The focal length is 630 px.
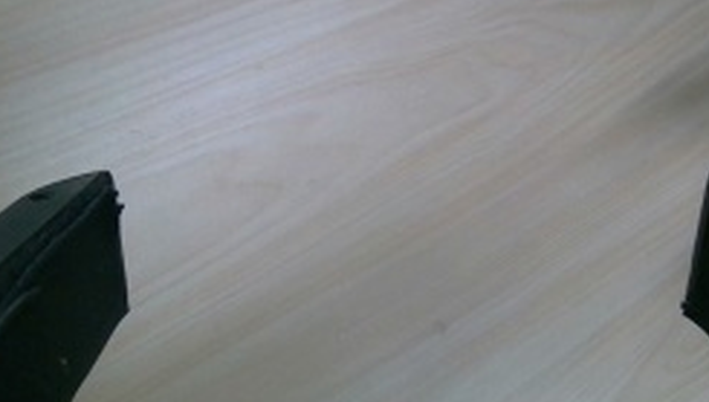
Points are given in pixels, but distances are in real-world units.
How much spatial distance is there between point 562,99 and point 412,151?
90 mm

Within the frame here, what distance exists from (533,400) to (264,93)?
18.3cm

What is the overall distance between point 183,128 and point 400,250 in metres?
0.107

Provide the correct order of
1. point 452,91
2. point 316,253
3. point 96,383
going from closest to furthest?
point 96,383
point 316,253
point 452,91

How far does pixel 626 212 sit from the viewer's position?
32.2 cm

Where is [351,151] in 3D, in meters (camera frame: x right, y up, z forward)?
(-0.001, 0.022, 0.278)

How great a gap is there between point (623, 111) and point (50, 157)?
0.275 meters

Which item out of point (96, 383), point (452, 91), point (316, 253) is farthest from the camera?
point (452, 91)

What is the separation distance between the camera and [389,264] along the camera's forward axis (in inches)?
10.93

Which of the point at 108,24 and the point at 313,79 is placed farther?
the point at 313,79

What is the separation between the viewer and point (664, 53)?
1.126ft

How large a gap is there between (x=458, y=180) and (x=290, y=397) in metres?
0.121

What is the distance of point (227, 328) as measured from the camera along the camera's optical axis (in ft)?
0.829

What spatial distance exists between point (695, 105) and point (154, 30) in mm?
287

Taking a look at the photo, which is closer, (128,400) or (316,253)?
(128,400)

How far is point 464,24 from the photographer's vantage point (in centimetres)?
30.4

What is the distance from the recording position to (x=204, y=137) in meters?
0.258

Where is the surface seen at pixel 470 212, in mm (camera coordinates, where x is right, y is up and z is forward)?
(53, -5, 293)

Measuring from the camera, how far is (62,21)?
0.246m

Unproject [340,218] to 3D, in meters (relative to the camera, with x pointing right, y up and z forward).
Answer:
(-0.006, -0.007, 0.273)

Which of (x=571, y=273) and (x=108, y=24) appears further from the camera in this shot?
(x=571, y=273)

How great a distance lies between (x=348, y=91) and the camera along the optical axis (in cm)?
28.1

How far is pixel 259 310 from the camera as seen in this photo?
0.845 feet
